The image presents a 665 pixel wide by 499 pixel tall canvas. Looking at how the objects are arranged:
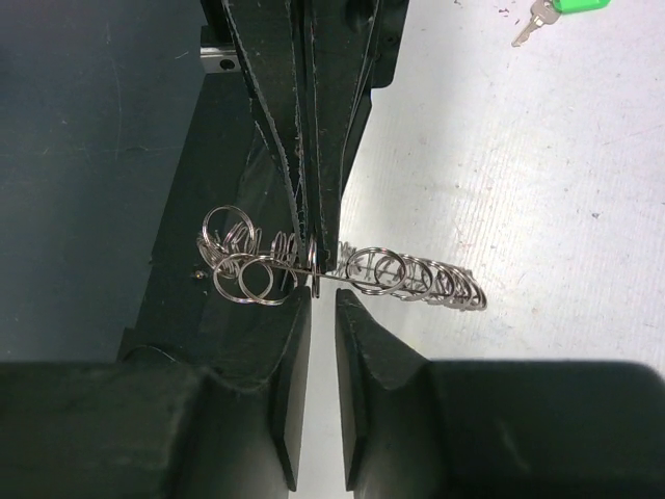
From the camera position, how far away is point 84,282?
0.413 meters

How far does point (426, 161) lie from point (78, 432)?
0.363 m

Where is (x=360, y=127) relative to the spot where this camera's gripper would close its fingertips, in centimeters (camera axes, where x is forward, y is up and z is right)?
(1.6, 6.8, 1.5)

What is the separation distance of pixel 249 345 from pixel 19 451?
2.52 inches

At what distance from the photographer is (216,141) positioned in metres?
0.402

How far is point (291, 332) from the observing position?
0.100m

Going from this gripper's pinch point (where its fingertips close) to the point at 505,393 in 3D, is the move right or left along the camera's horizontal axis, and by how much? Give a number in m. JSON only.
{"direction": "right", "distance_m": 0.017}

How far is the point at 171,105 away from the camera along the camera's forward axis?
0.415 m

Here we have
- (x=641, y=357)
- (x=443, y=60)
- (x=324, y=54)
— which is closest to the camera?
(x=324, y=54)

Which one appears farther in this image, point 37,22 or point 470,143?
point 37,22

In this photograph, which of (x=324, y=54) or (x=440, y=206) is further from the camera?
(x=440, y=206)

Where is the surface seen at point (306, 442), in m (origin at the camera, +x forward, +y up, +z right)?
(0.358, -0.170, -0.021)

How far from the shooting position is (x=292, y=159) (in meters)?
0.125

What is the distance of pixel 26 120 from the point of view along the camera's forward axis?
0.447 metres

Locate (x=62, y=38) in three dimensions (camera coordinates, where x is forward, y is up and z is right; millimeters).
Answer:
(449, 232, -297)

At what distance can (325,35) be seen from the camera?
0.110 meters

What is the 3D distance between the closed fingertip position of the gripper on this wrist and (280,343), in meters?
0.057

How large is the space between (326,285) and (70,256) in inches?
10.69

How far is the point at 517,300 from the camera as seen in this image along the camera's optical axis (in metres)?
0.339

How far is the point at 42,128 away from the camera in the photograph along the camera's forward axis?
0.442 meters

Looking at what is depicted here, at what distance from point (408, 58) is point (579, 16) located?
15.0cm

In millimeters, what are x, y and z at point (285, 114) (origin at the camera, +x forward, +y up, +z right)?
(120, 39, -13)

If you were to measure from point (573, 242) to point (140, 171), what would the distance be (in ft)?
1.340

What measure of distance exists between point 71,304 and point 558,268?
0.461 metres

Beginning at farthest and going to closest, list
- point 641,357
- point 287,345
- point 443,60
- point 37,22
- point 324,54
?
point 37,22 → point 443,60 → point 641,357 → point 324,54 → point 287,345

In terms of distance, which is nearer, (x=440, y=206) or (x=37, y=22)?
(x=440, y=206)

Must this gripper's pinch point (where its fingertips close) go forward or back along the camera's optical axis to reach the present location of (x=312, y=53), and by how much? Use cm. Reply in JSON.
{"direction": "back", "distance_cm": 3.7}
